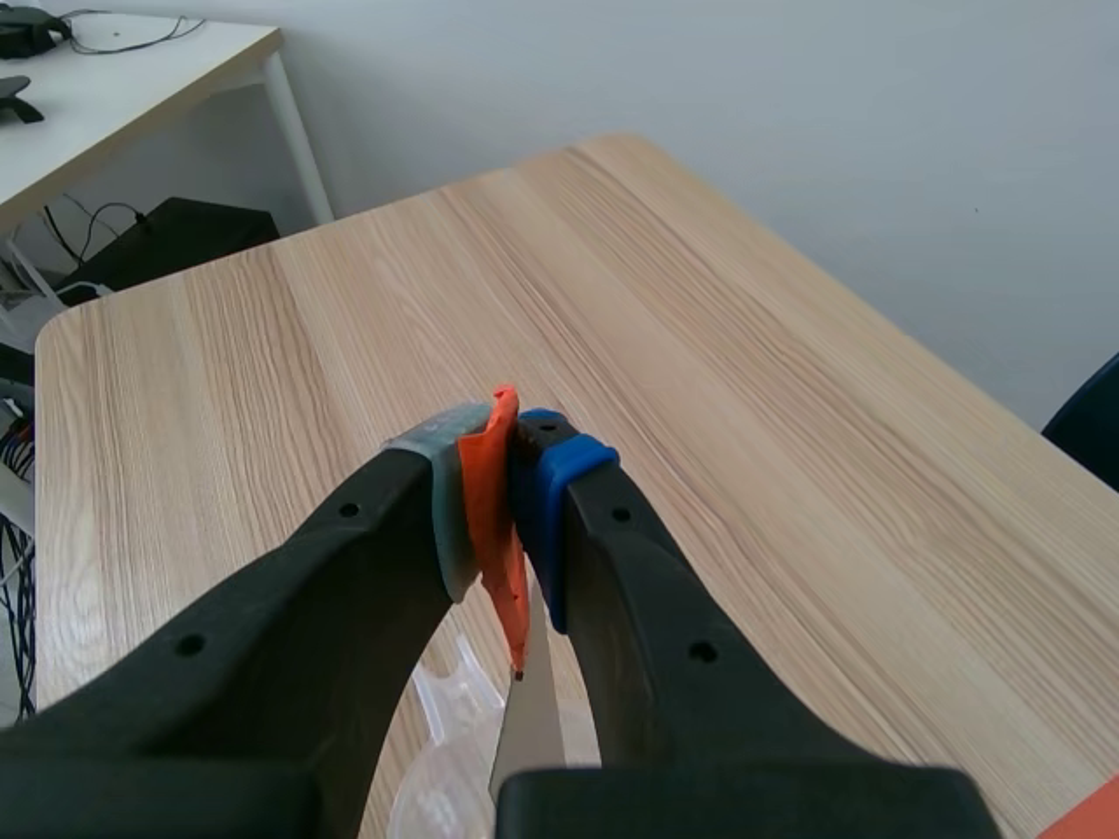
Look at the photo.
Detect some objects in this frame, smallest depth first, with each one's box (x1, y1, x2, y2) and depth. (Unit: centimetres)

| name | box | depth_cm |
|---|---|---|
| orange object | [458, 386, 530, 673] | 11.1 |
| white desk | [0, 14, 334, 231] | 84.8 |
| black electronic device | [0, 343, 35, 393] | 88.3 |
| black electronic device | [59, 198, 278, 306] | 110.5 |

